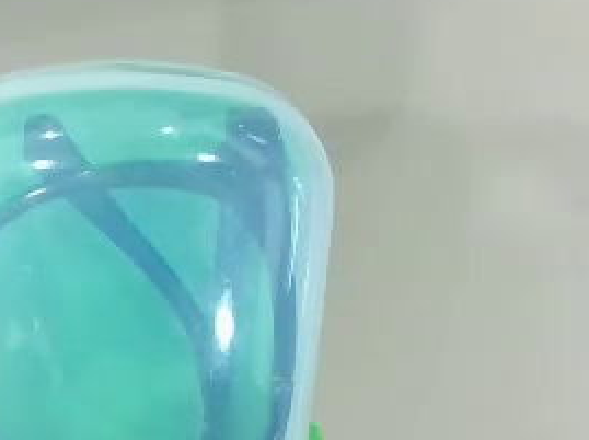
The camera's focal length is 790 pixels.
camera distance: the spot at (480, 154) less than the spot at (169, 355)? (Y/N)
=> N
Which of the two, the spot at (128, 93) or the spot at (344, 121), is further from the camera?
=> the spot at (344, 121)
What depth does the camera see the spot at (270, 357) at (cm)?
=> 11.0cm
